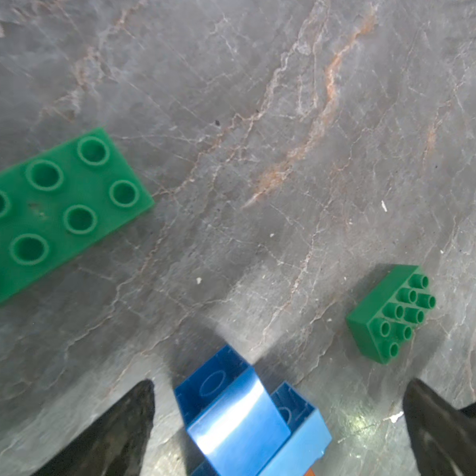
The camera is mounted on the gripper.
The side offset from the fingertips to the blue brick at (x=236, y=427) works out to 1.7 centimetres left.
